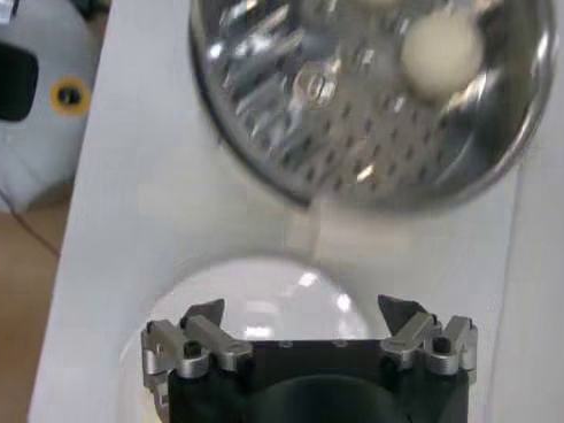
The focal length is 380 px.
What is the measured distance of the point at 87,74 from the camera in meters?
0.906

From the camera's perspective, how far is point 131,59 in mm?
441

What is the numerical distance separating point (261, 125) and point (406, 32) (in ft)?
0.537

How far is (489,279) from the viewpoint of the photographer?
544mm

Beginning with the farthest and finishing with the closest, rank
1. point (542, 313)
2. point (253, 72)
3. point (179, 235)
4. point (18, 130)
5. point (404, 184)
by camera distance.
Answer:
1. point (18, 130)
2. point (542, 313)
3. point (179, 235)
4. point (404, 184)
5. point (253, 72)

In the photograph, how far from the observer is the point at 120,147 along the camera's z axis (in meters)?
0.434

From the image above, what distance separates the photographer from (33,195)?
0.895 metres

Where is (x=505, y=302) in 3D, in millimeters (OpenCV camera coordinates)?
(331, 135, 547)

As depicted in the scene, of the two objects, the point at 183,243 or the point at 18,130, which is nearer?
the point at 183,243

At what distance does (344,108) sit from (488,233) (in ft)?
1.128

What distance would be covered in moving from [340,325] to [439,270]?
16.6cm

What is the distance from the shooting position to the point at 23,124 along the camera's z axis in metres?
0.855

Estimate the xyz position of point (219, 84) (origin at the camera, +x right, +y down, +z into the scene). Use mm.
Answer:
(-50, -102, 306)

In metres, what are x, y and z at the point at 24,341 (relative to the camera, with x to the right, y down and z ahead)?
(-0.739, 0.374, 1.079)

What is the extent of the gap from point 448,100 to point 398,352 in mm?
275

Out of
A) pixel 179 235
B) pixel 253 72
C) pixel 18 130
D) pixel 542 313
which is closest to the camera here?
pixel 253 72

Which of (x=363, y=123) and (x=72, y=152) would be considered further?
(x=72, y=152)

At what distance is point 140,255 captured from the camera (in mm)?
434

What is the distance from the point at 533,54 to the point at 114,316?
48.3cm

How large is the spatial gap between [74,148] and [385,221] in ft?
2.818

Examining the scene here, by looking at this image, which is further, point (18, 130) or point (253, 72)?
point (18, 130)

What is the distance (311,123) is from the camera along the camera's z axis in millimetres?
333

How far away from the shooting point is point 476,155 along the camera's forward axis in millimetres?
336
